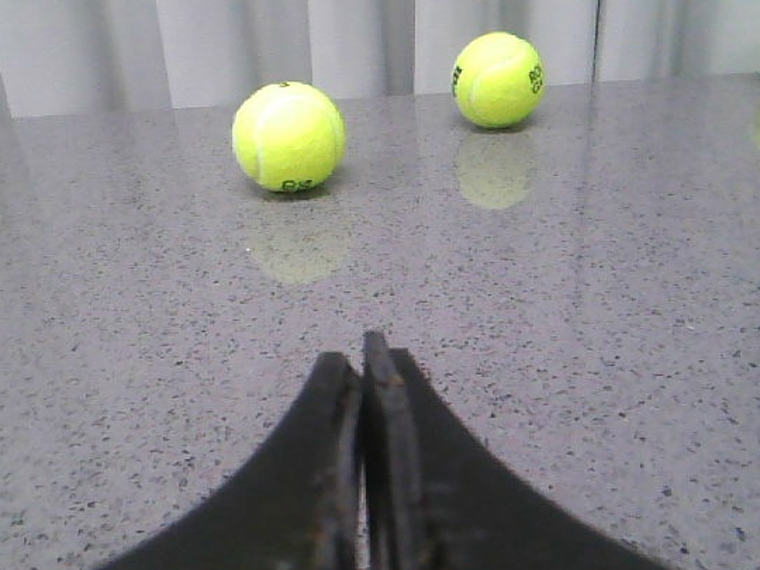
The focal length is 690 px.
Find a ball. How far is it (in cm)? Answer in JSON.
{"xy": [289, 133], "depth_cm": 41.5}
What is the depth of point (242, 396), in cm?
25.6
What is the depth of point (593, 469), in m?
0.21
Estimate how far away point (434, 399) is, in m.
0.10
